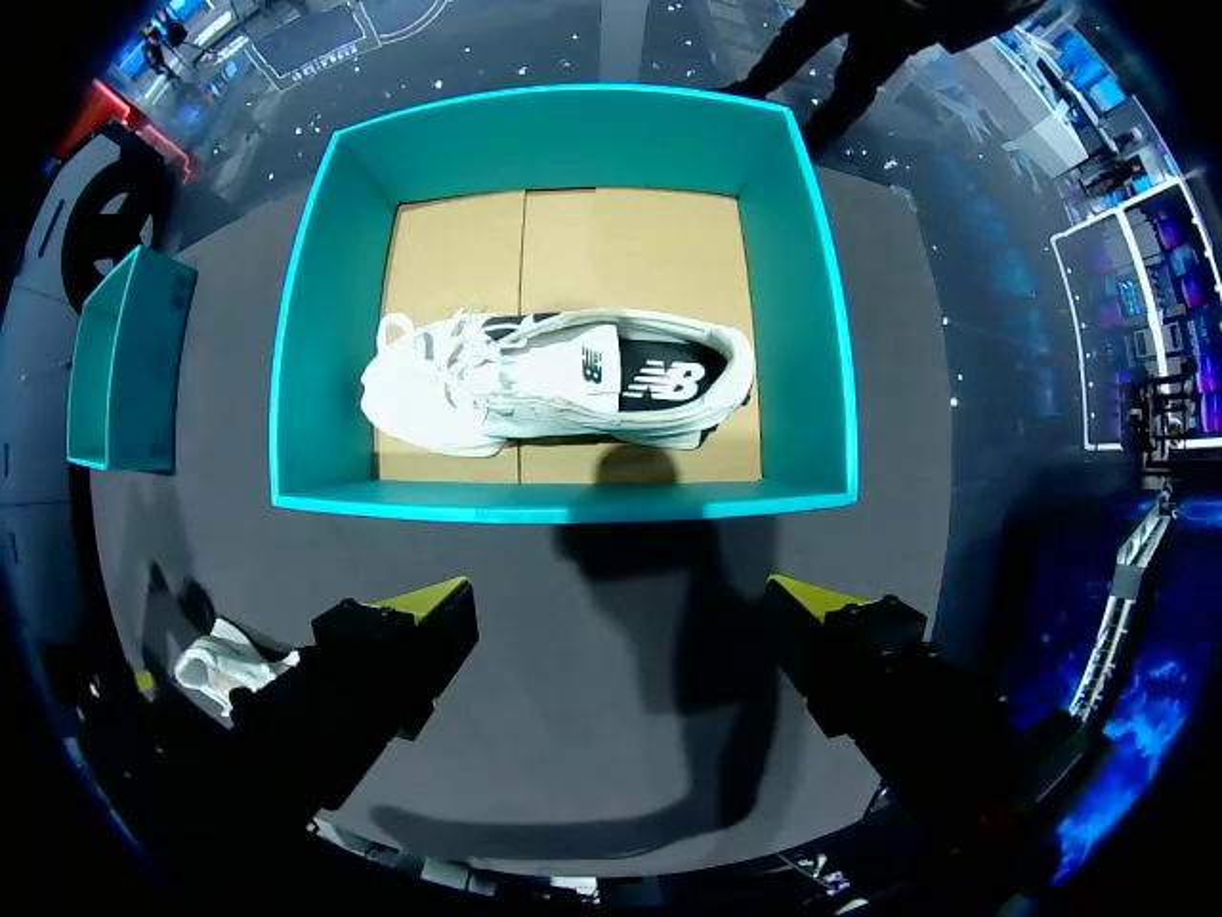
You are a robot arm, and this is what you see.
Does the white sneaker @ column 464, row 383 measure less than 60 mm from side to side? nope
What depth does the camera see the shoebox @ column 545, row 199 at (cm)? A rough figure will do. 34 cm
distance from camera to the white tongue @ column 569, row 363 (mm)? 240 mm
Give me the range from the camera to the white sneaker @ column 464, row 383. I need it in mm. 237 mm
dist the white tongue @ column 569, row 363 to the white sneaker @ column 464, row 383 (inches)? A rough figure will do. 3 in
